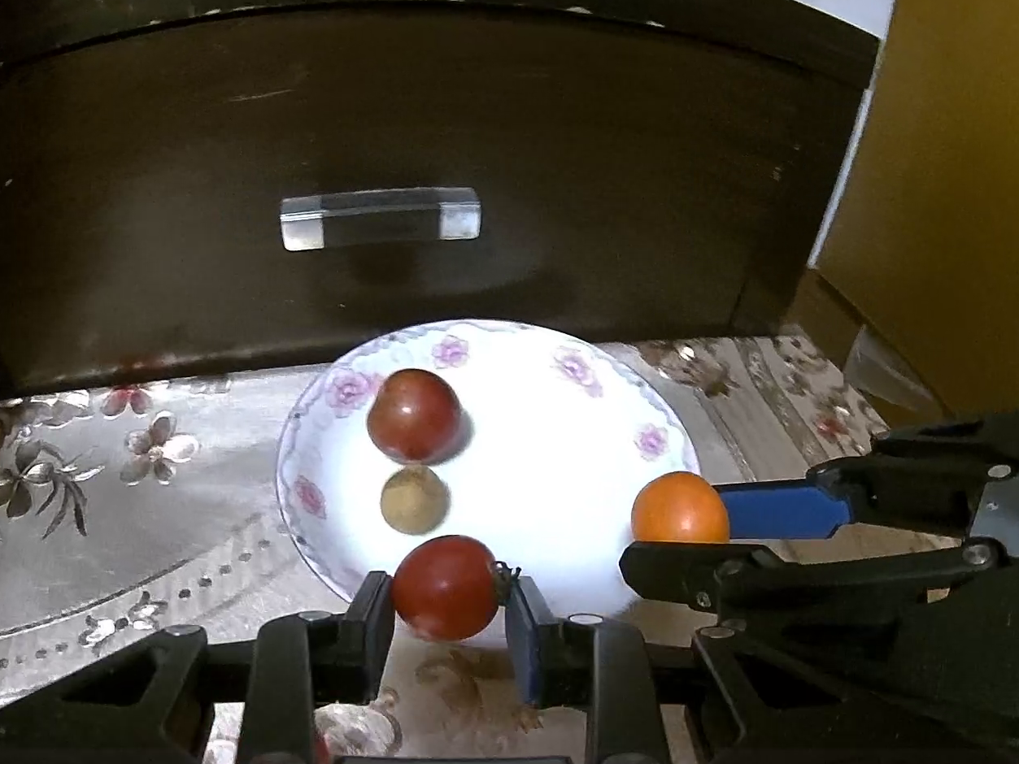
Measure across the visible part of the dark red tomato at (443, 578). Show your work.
Physical size ~ 2.5 cm
Edges: (439, 537), (449, 640)
Size in the image = sqrt((449 - 439)**2 + (640 - 537)**2) = 103 px
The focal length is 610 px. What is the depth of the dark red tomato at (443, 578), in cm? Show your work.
Distance from the camera = focal length * physical size / size in the image = 610 * 2.5 / 103 = 14.8 cm
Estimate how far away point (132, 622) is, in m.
0.220
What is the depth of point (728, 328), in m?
0.362
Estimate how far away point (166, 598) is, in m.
0.229
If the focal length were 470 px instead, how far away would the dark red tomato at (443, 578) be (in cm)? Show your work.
Distance from the camera = focal length * physical size / size in the image = 470 * 2.5 / 103 = 11.4 cm
